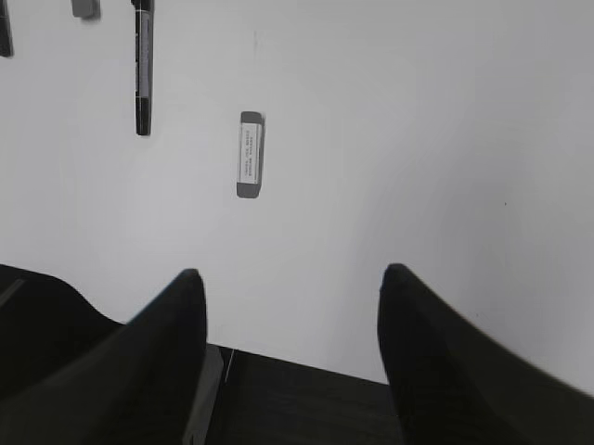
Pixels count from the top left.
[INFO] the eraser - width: 18 millimetres
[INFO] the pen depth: 339 millimetres
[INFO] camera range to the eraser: 340 millimetres
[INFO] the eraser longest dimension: 66 millimetres
